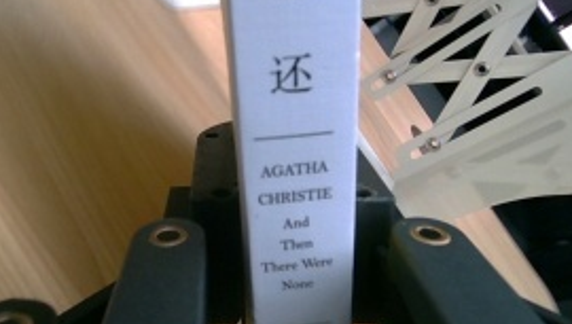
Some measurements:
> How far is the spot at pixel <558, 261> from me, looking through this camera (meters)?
1.641
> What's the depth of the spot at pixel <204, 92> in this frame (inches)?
8.9
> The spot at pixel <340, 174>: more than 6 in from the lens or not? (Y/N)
N
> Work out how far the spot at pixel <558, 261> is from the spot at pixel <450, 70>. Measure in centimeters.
157.1
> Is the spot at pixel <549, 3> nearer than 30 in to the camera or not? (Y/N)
N
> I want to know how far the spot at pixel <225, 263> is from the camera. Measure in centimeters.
8.3
